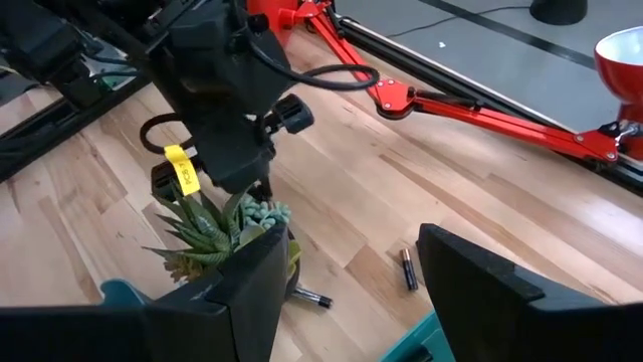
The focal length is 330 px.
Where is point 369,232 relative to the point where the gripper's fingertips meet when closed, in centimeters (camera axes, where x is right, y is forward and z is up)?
(3.9, 26.5, -3.9)

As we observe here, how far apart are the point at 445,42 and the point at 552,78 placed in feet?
1.85

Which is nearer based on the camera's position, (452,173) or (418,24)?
(452,173)

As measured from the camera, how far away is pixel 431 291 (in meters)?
0.10

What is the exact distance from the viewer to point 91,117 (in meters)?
0.53

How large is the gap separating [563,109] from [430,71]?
4.582 feet

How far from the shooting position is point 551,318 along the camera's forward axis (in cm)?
5.3

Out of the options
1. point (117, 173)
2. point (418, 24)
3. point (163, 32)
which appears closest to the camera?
point (163, 32)

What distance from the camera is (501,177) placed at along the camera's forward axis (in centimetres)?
38.7

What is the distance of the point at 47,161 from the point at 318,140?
17.00 inches

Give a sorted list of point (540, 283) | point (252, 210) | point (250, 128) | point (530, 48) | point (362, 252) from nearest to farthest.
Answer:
1. point (540, 283)
2. point (250, 128)
3. point (252, 210)
4. point (362, 252)
5. point (530, 48)

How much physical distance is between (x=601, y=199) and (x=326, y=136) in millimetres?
330

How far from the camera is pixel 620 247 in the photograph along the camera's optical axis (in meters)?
0.33

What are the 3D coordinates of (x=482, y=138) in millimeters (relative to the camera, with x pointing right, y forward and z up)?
(200, 417, 57)

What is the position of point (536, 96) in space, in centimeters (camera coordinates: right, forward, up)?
(99.7, 154.0, 41.1)

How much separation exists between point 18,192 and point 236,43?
0.49 metres

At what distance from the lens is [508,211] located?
36.5cm

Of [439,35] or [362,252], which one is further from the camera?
[439,35]

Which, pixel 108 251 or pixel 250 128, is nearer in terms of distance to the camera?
pixel 250 128

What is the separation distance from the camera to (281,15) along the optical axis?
50.4cm

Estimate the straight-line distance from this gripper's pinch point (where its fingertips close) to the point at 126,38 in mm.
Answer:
217

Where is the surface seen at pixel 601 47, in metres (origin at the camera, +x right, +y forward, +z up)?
(0.298, 0.350, 0.146)

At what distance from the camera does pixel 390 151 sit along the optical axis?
0.42 m

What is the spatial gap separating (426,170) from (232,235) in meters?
0.24

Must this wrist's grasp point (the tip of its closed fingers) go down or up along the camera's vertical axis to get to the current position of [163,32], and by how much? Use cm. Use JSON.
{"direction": "up", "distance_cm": 12.2}

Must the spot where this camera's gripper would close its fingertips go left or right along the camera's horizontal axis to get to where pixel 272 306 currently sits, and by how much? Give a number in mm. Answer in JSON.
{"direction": "left", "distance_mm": 24}

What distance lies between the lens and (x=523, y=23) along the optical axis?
1.80 metres
